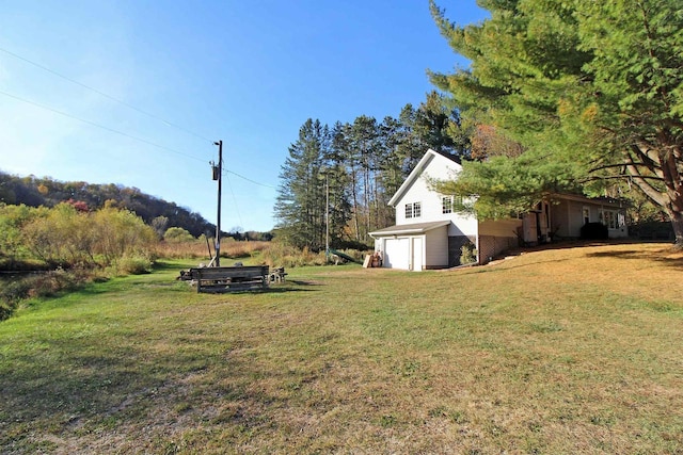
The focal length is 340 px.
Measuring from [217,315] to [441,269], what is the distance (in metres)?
14.9

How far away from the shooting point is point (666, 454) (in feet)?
7.89

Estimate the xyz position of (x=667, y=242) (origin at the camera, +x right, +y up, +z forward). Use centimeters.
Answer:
(1560, -71, 1648)

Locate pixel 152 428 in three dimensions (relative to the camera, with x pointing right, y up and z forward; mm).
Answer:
(-1564, -1665, 2844)

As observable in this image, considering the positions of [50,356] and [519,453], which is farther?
[50,356]

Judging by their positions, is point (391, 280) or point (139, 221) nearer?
point (391, 280)

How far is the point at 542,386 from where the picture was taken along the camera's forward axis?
3.58 meters

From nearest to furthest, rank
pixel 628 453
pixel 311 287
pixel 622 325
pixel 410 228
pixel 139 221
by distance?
pixel 628 453 → pixel 622 325 → pixel 311 287 → pixel 410 228 → pixel 139 221

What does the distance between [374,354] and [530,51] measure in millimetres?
8493

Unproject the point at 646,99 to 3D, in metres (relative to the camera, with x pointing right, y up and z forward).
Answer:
(6.78, 2.85, 7.66)

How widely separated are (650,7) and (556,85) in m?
1.93

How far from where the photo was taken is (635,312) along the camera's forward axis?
7.00 m

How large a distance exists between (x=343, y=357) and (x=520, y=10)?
11.5m

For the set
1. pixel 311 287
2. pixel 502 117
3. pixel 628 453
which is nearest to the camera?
pixel 628 453

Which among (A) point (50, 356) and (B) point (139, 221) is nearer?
(A) point (50, 356)

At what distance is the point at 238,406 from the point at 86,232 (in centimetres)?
2382

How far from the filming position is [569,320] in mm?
6520

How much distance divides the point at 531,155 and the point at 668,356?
8367mm

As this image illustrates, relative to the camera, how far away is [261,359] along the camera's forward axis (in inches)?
178

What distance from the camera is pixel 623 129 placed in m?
8.27

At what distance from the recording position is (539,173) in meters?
10.5

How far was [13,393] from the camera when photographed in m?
3.54

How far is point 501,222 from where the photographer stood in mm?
19656
